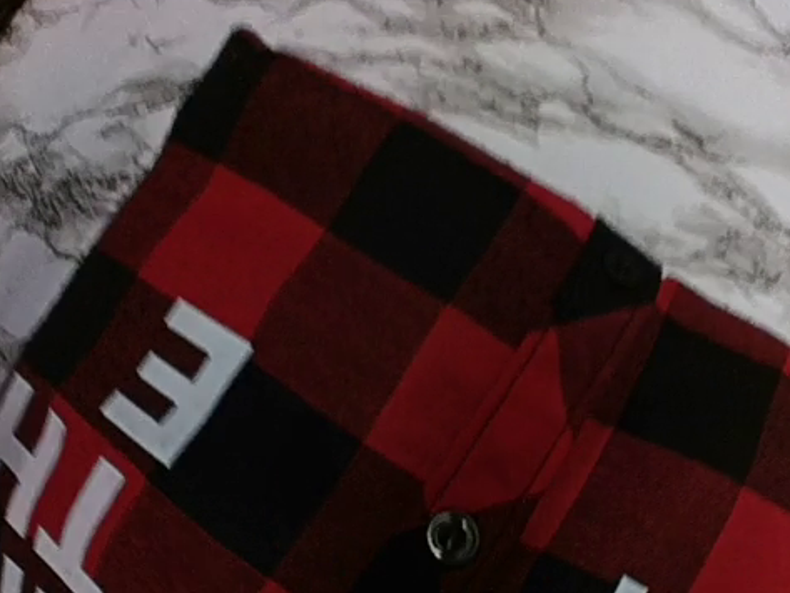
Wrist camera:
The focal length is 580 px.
**Before I do anything, I need to know how wide the button near (x=453, y=535) is.**
Somewhere near 0.011 meters.

**Let me know the depth of the button near (x=453, y=535).**
It's roughly 0.129 meters from the lens.

**Find the depth of the plaid near (x=453, y=343).**
It's about 0.139 meters away.

